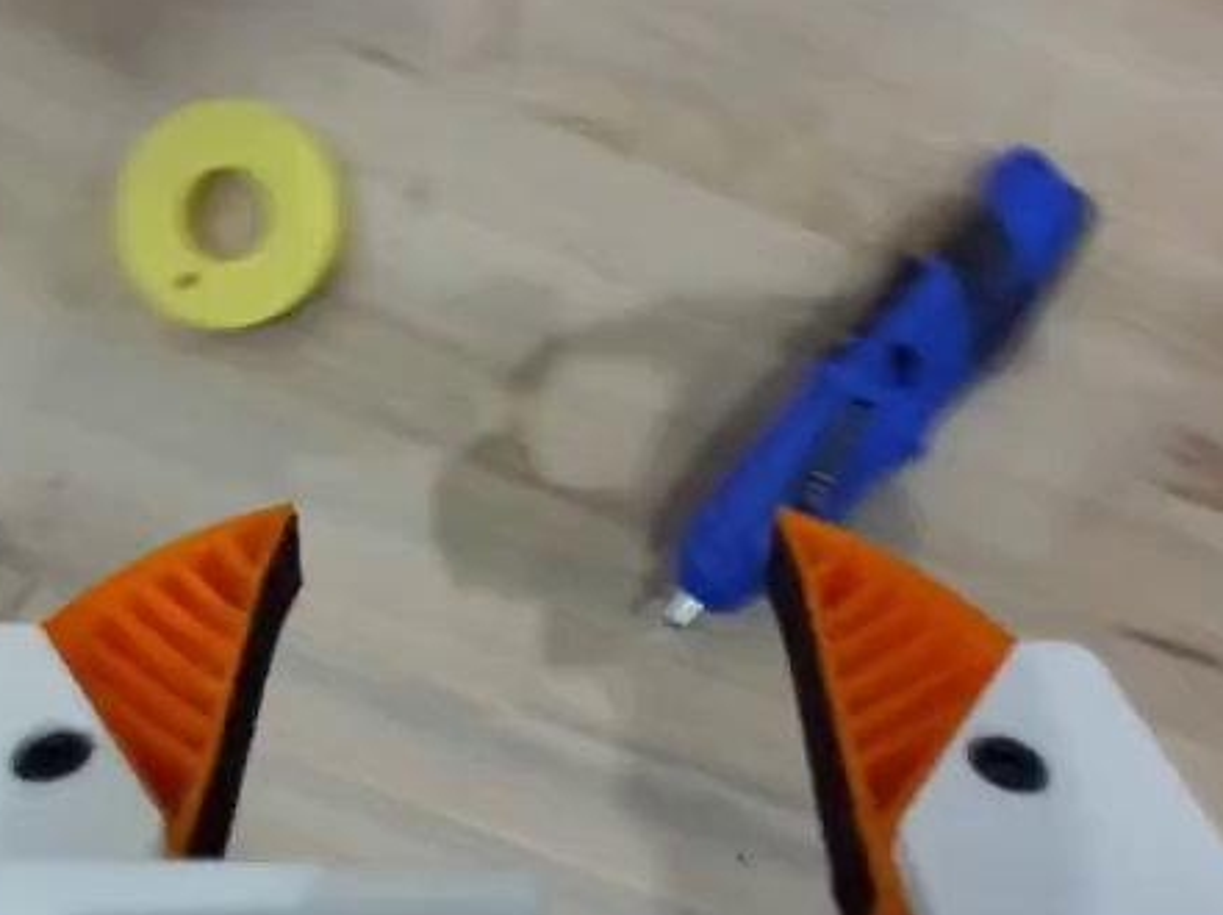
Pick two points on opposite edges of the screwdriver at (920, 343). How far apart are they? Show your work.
Real size ≈ 22.4 cm
Opposite edges: (670, 620), (1068, 180)
Apparent size = √((1068 - 670)² + (620 - 180)²) = 593 px
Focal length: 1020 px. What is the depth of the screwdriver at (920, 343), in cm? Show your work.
Depth = focal length · real size / apparent size = 1020 · 22.4 / 593 = 38.5 cm
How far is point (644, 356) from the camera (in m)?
0.422
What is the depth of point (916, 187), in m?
0.411
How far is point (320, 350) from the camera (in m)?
0.426
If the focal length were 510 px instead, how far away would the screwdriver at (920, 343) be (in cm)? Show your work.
Depth = focal length · real size / apparent size = 510 · 22.4 / 593 = 19.3 cm
